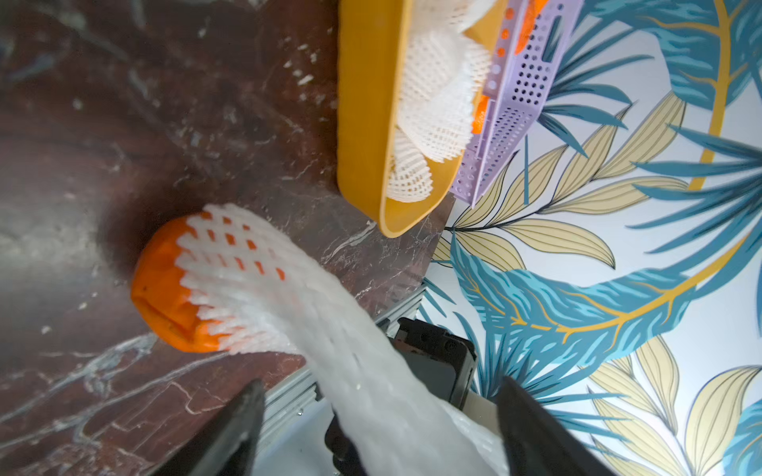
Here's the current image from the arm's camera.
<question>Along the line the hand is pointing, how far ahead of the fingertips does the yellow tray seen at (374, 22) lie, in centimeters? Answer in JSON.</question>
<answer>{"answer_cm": 13.5}</answer>
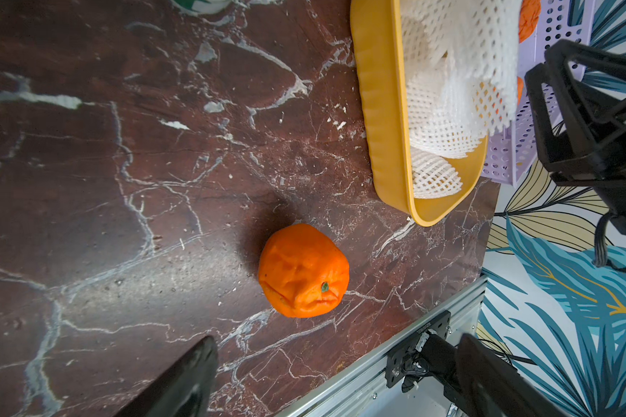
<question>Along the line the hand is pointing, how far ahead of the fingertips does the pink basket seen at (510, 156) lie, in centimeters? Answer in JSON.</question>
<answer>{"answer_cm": 27.8}</answer>
